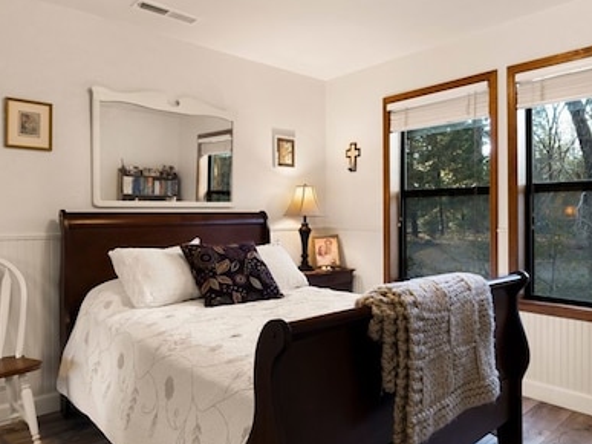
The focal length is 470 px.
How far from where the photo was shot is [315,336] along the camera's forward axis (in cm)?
136

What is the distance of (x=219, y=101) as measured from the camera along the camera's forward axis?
3629mm

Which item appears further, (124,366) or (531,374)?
(531,374)

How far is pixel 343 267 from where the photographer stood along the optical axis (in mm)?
4111

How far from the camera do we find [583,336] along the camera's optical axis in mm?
2634

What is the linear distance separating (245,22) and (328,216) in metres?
1.86

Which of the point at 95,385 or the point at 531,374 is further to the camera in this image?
the point at 531,374

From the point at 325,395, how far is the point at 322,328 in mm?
218

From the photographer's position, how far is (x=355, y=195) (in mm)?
4045

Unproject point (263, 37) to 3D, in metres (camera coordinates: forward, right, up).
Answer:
(3.33, -0.22, 1.31)

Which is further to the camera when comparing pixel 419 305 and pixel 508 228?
pixel 508 228

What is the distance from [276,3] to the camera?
280 centimetres

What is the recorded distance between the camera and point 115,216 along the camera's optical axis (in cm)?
301

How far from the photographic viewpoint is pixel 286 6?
2.84 metres

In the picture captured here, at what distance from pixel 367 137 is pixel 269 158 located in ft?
2.78

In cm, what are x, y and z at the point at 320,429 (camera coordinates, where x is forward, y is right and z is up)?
(138, 8, -61)

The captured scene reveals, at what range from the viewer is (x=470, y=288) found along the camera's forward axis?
176 cm

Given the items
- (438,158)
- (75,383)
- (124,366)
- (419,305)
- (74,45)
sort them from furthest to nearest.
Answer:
(438,158) → (74,45) → (75,383) → (124,366) → (419,305)

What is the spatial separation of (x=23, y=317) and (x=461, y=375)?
2.16m

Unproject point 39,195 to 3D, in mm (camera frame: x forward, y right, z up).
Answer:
(2884, -1495, 159)

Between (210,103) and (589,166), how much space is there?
8.68 feet

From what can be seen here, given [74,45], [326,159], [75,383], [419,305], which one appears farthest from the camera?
[326,159]

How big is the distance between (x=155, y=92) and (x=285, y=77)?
1.21m
